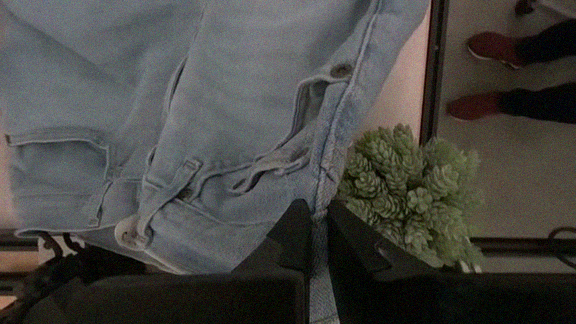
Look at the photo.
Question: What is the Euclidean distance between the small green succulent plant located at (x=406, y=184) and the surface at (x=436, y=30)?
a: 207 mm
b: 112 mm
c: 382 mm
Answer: a

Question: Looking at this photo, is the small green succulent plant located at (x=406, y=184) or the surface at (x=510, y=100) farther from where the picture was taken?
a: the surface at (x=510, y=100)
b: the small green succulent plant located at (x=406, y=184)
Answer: a

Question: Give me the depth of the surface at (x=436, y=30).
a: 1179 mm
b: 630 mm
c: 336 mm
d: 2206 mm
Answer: c

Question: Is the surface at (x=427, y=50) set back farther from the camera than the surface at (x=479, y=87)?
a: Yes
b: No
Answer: b

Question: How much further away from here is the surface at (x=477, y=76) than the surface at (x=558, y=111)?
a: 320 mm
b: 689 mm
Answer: a

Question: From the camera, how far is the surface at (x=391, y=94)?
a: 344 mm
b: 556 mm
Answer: a

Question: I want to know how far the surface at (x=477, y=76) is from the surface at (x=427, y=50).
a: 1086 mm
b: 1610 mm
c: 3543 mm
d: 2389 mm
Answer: a

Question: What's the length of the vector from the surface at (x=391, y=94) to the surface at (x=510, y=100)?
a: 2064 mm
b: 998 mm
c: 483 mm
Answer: b

